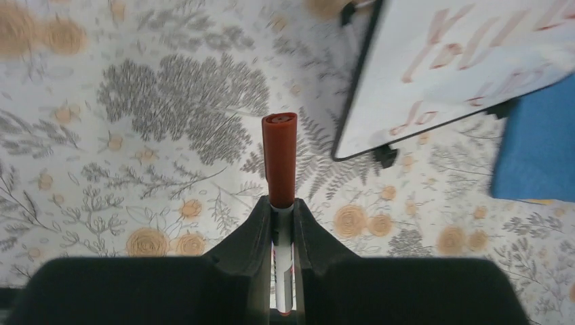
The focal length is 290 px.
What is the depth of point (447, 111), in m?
0.286
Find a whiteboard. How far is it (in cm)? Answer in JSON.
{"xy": [458, 54], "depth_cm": 19.7}
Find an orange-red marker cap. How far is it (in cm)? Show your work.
Pixel: (278, 123)
Edges: (264, 160), (295, 160)
Size in the image = 295 − 264 = 31 px
Physical size ≈ 1.1 cm
Depth = focal length × physical size / size in the image = 290 × 1.1 / 31 = 10.3 cm
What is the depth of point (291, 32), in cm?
28.8
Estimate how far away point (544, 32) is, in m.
0.216
